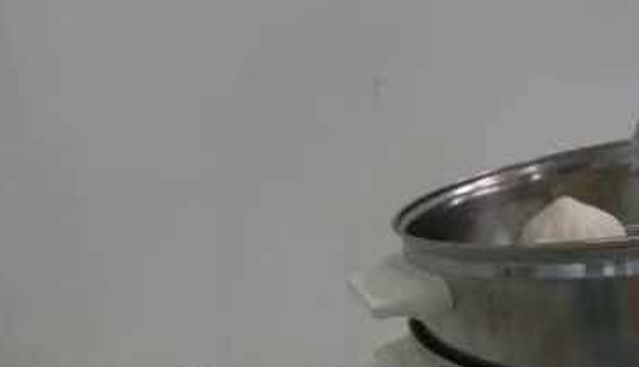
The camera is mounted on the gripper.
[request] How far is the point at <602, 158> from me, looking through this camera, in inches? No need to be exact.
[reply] Depth: 20 in.
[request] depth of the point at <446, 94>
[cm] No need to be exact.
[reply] Around 66 cm.
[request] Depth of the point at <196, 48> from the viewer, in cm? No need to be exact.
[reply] The point at <196, 48> sits about 62 cm away.
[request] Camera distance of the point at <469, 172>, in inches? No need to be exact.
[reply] Estimated at 27 in.
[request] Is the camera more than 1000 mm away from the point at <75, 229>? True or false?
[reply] False
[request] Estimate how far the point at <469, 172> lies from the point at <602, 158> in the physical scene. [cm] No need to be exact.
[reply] I'd say 19 cm.
